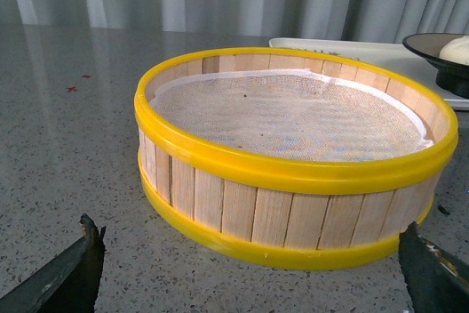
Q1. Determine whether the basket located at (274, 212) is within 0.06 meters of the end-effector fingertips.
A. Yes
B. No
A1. B

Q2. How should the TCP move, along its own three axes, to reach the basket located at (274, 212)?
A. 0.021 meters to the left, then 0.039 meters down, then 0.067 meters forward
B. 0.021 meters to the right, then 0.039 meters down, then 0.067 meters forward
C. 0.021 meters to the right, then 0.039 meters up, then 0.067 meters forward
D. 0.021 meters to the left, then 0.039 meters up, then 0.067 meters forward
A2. B

